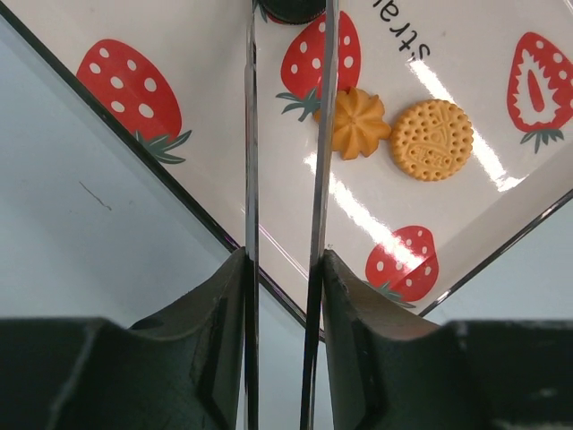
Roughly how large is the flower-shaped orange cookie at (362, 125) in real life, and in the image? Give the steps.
Actual size ≈ 3.6 cm
Edge pixels: (360, 153), (365, 91)
Size in pixels = √((365 − 360)² + (153 − 91)²) = 62 px
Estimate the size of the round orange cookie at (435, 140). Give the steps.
Actual size ≈ 4.8 cm
Edge pixels: (390, 140), (472, 140)
Size in pixels = 472 − 390 = 82 px
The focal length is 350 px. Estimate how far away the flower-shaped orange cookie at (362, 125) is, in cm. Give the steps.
Depth = focal length × actual size / size in pixels = 350 × 3.6 / 62 = 20.3 cm
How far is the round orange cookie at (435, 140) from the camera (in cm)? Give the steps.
Depth = focal length × actual size / size in pixels = 350 × 4.8 / 82 = 20.5 cm
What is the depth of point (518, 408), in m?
0.029
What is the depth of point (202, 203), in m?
0.217
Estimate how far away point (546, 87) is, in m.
0.211
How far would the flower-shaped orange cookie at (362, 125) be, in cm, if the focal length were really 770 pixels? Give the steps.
Depth = focal length × actual size / size in pixels = 770 × 3.6 / 62 = 44.7 cm
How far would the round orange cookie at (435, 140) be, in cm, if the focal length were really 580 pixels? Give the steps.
Depth = focal length × actual size / size in pixels = 580 × 4.8 / 82 = 34.0 cm
